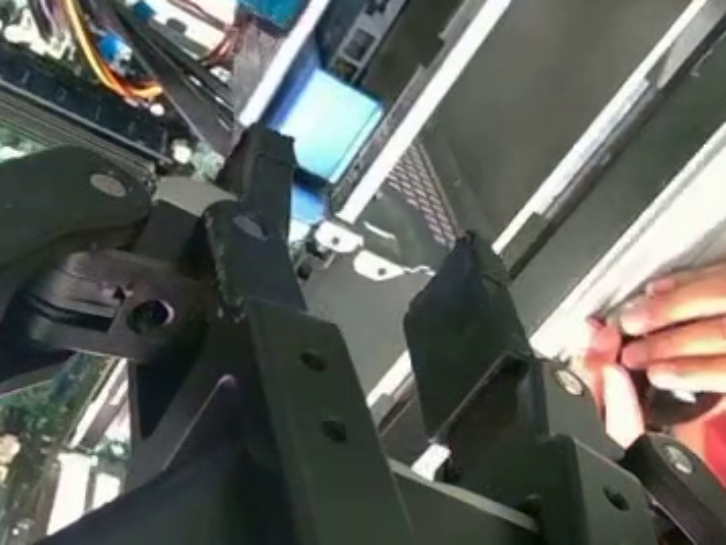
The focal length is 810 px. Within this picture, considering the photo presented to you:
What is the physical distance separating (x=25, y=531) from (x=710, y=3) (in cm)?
37.6

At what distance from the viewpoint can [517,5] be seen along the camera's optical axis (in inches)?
13.34

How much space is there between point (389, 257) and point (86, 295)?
0.505ft

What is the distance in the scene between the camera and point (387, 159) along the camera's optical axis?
229 mm

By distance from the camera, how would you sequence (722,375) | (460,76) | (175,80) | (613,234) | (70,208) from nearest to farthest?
(70,208)
(613,234)
(175,80)
(460,76)
(722,375)

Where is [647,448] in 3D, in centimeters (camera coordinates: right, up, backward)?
(4.0, -2.5, -11.7)

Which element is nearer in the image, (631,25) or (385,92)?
(385,92)

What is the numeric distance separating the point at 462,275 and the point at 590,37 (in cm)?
15.6

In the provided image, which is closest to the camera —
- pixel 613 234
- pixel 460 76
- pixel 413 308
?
pixel 413 308

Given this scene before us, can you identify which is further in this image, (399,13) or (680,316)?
(680,316)

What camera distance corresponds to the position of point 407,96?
222 millimetres

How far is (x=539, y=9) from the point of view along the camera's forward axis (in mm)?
320

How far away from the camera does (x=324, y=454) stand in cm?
7.5

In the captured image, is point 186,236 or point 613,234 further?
point 613,234

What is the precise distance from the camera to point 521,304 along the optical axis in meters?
0.240

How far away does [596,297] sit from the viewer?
0.478 meters

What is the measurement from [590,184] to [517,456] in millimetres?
133

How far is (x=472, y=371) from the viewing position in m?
0.131

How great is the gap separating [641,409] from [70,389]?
306mm

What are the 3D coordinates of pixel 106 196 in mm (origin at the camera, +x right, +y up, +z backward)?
(-33, 10, -101)

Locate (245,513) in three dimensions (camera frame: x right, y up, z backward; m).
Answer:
(-0.011, -0.022, -0.074)

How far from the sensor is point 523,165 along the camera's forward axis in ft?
0.918
